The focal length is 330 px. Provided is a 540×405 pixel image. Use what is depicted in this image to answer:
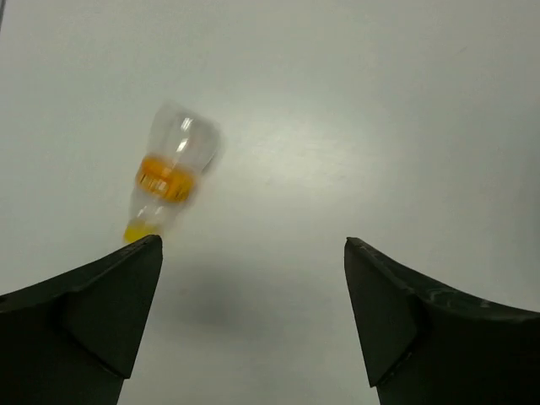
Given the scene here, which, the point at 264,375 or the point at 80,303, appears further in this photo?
the point at 264,375

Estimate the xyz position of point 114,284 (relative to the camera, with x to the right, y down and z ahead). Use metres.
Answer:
(-0.047, 0.025, 0.104)

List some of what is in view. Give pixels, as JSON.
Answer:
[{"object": "clear plastic bottle", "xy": [173, 173]}]

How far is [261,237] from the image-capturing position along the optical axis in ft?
1.20

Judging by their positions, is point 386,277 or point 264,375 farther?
point 264,375

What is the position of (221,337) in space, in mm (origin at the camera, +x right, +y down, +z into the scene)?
(-46, 146, 365)

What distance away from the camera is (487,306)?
0.07 metres

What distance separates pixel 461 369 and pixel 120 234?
1.173ft

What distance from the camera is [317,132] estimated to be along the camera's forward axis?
366mm

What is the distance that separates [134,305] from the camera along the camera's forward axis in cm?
11.9

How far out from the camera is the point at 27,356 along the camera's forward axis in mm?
67

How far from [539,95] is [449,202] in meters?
0.16

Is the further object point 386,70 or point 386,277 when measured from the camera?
point 386,70

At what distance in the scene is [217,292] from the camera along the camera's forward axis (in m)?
0.36

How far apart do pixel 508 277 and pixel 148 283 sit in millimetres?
404

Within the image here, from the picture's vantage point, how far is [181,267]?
1.193 feet

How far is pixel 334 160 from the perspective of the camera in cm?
36.6

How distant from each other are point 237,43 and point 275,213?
0.19 metres
